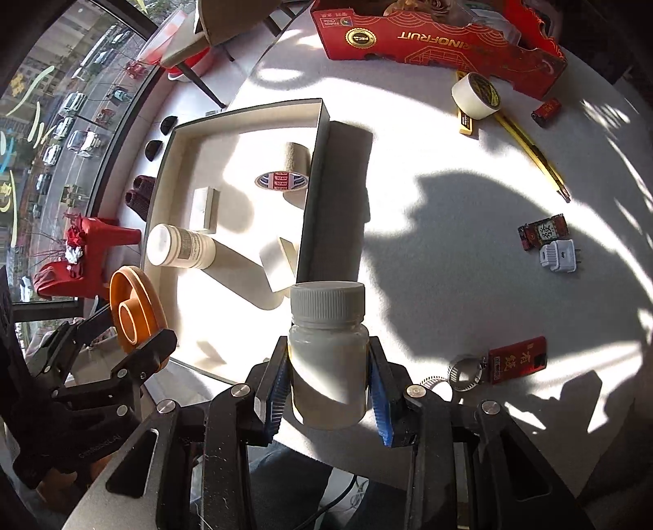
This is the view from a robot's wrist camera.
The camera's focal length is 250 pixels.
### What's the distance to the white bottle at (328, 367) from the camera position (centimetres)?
9

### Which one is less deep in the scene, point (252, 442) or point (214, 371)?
point (252, 442)

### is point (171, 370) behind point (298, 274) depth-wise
Yes

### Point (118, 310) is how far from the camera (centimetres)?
16

